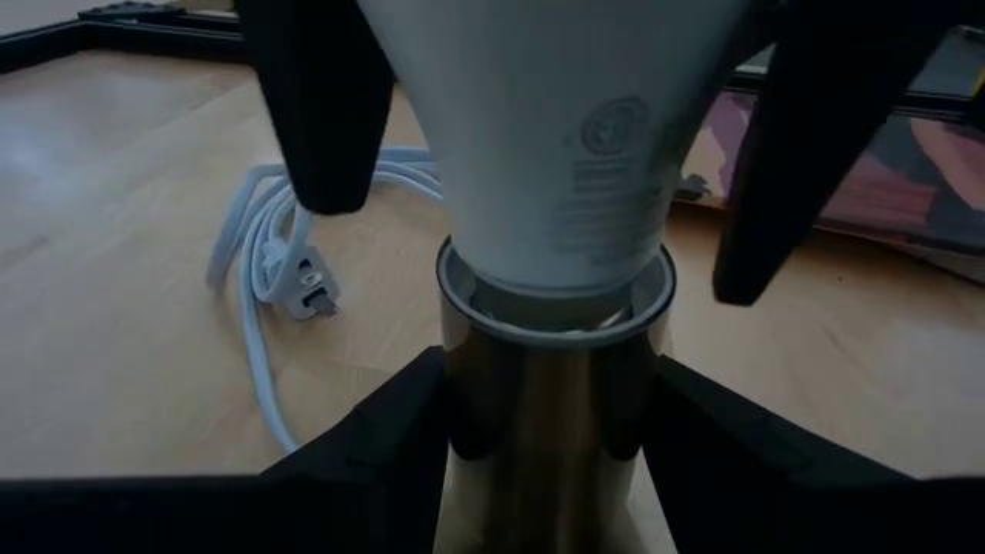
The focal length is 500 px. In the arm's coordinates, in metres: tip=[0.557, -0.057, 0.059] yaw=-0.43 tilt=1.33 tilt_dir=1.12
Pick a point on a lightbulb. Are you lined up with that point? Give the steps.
Lightbulb: pixel (564, 146)
Where the gripper would land, going straight down: (517, 493)
Gap right in the picture ≈ -0.008 m (measured parallel to the ground, though from here the point appears right of the landing spot)
Gap up in the picture ≈ -0.029 m (measured parallel to the ground, though from here the point appears above the landing spot)
Picture right, in the arm's axes = (cos(yaw), sin(yaw)) = (cos(-0.43), sin(-0.43)) = (0.909, -0.417)
Picture up, in the arm's axes = (-sin(yaw), cos(yaw)) = (0.417, 0.909)
Move = gap right * picture right + gap up * picture up = -0.008 * (0.909, -0.417) + (-0.029) * (0.417, 0.909) = (-0.019, -0.023) m
New position = tip + move = (0.557, -0.057) + (-0.019, -0.023) = (0.538, -0.080) m
Distance to move = sqrt((-0.019)^2 + (-0.023)^2) = 0.030 m
Lined up (within 0.02 m)? 0.030 >= 0.02, so no
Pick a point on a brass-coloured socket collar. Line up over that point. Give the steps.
Brass-coloured socket collar: pixel (547, 383)
Where the gripper would land, going straight down: (517, 493)
Gap right in the picture ≈ -0.005 m (measured parallel to the ground, though from here the point appears right of the landing spot)
Gap up in the picture ≈ -0.028 m (measured parallel to the ground, though from here the point appears above the landing spot)
Picture right, in the arm's axes = (cos(yaw), sin(yaw)) = (cos(-0.43), sin(-0.43)) = (0.909, -0.417)
Picture up, in the arm's axes = (-sin(yaw), cos(yaw)) = (0.417, 0.909)
Move = gap right * picture right + gap up * picture up = -0.005 * (0.909, -0.417) + (-0.028) * (0.417, 0.909) = (-0.016, -0.023) m
New position = tip + move = (0.557, -0.057) + (-0.016, -0.023) = (0.541, -0.080) m
Distance to move = sqrt((-0.016)^2 + (-0.023)^2) = 0.028 m
Lined up to begin with (within 0.02 m)? 0.028 >= 0.02, so no
